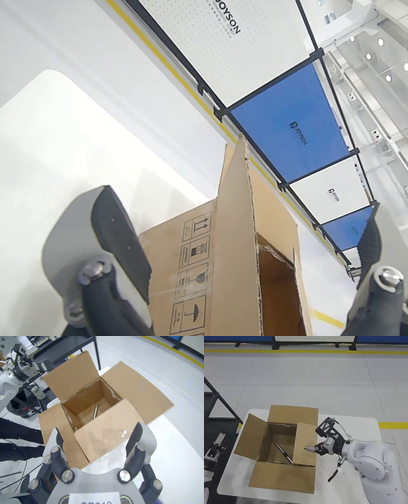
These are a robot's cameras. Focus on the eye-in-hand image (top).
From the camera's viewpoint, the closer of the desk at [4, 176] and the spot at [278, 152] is the desk at [4, 176].
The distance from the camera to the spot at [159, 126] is 1.8 meters.
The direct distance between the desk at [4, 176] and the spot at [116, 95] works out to 1.4 meters.
